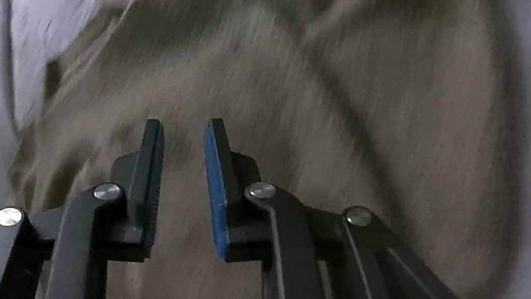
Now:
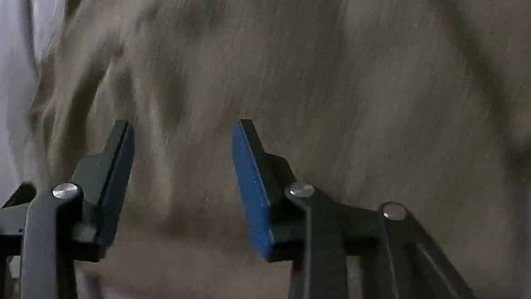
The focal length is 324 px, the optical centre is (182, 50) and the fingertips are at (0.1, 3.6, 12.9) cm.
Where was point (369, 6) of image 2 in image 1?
[319, 184]
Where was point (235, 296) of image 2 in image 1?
out of view
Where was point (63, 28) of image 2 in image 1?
[42, 107]
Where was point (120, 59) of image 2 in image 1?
[95, 162]
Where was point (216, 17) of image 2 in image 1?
[183, 156]
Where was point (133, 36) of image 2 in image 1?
[107, 148]
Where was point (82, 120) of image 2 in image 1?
[61, 199]
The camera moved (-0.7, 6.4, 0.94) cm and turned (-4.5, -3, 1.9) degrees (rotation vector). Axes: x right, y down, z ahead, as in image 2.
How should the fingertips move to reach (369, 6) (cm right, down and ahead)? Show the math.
In image 1: (319, 184)
Lens distortion: too large to triangulate
Depth ≈ 11.5 cm
Right of the camera ≈ 7.6 cm
Down from the camera ≈ -1.8 cm
From the fingertips = (right, down, depth) − fingertips = (7.6, -1.8, 11.5) − (0.1, 3.6, 12.9) = (7.5, -5.4, -1.4) cm
Between the fingers? no
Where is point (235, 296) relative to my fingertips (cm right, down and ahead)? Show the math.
In image 1: out of view, so can't triangulate
Depth ≈ 15.9 cm
Right of the camera ≈ 3.4 cm
Down from the camera ≈ 15.5 cm
From the fingertips = (right, down, depth) − fingertips = (3.4, 15.5, 15.9) − (0.1, 3.6, 12.9) = (3.3, 11.9, 3.0) cm
Between the fingers? no
